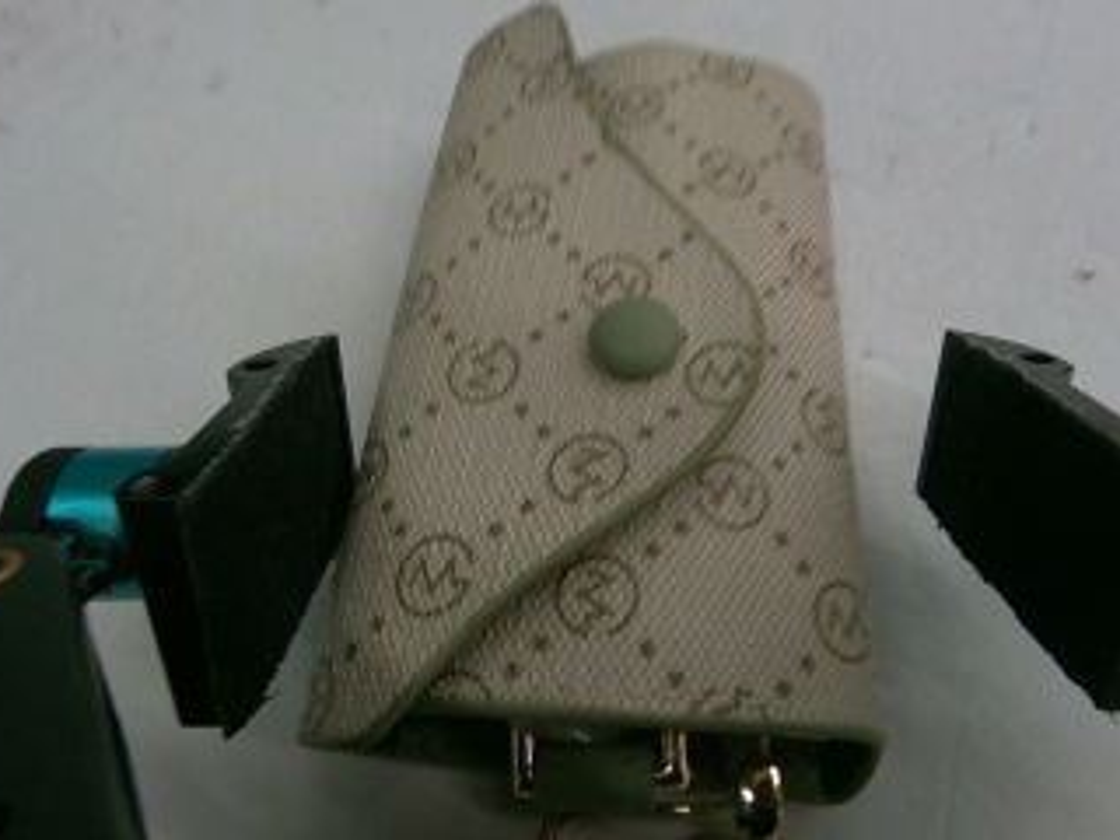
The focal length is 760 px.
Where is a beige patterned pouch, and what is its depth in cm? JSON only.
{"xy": [600, 635], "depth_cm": 7.7}
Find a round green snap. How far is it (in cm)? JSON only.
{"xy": [635, 334], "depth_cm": 8.5}
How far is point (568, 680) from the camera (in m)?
0.07
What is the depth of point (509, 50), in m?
0.12
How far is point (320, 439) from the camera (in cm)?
8.8
